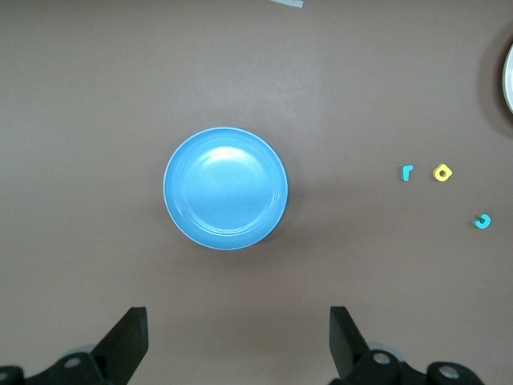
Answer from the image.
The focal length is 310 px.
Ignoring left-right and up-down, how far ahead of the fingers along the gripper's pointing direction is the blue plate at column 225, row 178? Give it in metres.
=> I'd say 0.355 metres.
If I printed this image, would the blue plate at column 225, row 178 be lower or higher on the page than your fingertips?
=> The blue plate at column 225, row 178 is higher in the image.
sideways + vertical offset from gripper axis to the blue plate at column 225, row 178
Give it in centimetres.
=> To line the gripper up with the blue plate at column 225, row 178 in its own frame, it should move 4.5 centimetres to the left and 6.0 centimetres up.
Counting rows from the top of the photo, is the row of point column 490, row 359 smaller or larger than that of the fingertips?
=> The row number is larger for point column 490, row 359.
